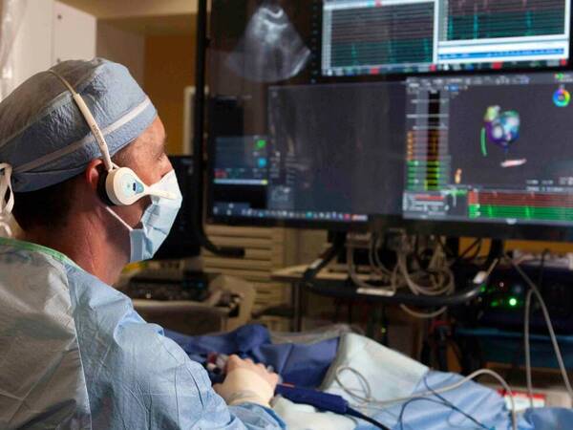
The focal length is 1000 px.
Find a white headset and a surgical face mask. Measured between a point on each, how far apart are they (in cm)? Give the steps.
White headset: at (114, 174), depth: about 125.8 cm
Surgical face mask: at (154, 220), depth: about 138.1 cm
Gap in the image plane: about 6.7 cm
Depth gap = 138.1 - 125.8 = 12.3 cm
Total distance = sqrt(gap in the image plane^2 + depth gap^2) = sqrt(6.7^2 + 12.3^2) = 14.0 cm
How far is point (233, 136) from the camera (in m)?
1.911
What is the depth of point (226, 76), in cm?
192.9
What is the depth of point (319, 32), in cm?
184.2
